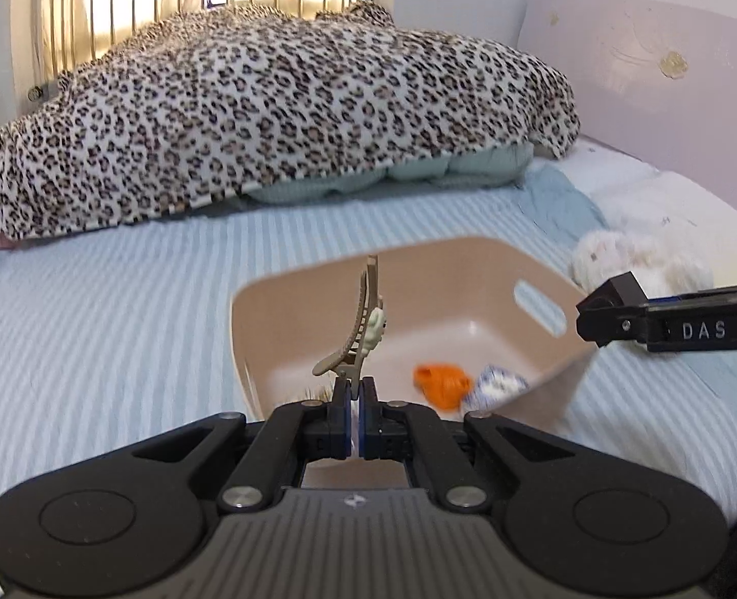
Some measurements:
Locate a leopard-print blanket and estimate the distance from the camera (millimeters). Answer: (273, 109), 586 mm
Does pixel (99, 92) fall at a range of less than 200 mm from the camera? Return a boolean. Answer: false
How far is pixel (476, 119) from me, looking through this camera in millimeters? Use a full sentence. Answer: From the lens, pixel (476, 119) is about 695 mm away.
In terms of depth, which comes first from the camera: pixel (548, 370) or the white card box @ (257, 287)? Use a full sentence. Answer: I can't answer that: there isn't a white card box in the photo.
